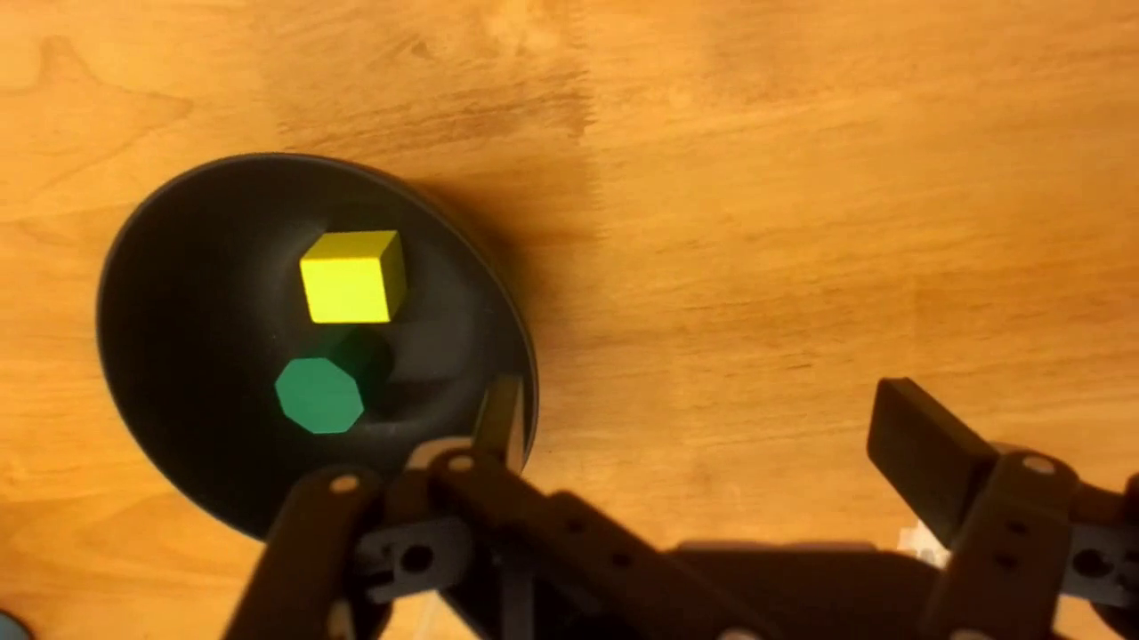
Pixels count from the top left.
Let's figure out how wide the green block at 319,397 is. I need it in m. Probably around 0.032 metres.
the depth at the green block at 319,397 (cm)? Approximately 28.1 centimetres.
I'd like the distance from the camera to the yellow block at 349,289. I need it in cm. Its depth is about 26.9 centimetres.
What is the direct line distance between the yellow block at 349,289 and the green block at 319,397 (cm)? Just about 5.0 centimetres.
